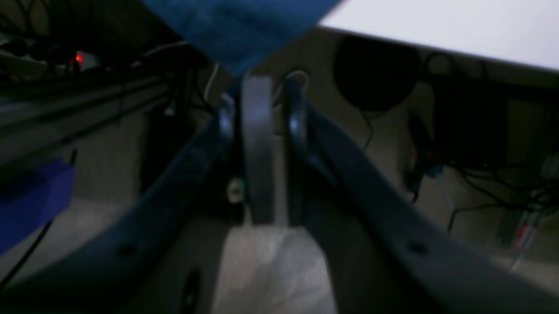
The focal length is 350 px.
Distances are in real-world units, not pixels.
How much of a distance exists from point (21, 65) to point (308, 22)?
90.7 cm

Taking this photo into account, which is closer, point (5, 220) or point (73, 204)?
point (5, 220)

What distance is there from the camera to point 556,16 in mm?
148

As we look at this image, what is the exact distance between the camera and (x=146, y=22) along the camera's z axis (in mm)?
820

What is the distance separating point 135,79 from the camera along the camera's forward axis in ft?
1.637

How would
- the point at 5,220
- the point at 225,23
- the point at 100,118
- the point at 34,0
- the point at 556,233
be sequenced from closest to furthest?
the point at 225,23
the point at 5,220
the point at 100,118
the point at 34,0
the point at 556,233

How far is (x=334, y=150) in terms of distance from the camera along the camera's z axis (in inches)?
3.26

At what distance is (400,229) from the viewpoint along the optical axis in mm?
62

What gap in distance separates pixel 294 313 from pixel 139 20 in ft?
3.107

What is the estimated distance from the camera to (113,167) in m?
0.914

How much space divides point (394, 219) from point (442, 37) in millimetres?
115

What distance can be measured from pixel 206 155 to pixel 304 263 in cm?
102.1

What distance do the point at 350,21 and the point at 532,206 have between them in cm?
110.2

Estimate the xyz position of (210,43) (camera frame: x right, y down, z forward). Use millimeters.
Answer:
(-30, -50, 149)

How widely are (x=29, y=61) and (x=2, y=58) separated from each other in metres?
0.071

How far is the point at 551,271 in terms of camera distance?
106.1cm

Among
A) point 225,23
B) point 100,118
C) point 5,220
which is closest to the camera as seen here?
point 225,23

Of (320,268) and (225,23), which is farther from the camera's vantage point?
(320,268)

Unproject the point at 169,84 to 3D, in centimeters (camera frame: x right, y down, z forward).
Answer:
(-22.3, -14.8, 68.9)

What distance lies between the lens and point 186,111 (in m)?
0.867

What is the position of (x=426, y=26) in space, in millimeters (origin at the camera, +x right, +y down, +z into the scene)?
(63, -56, 145)

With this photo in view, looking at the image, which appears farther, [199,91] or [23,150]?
[199,91]

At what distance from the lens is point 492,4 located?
0.144 metres
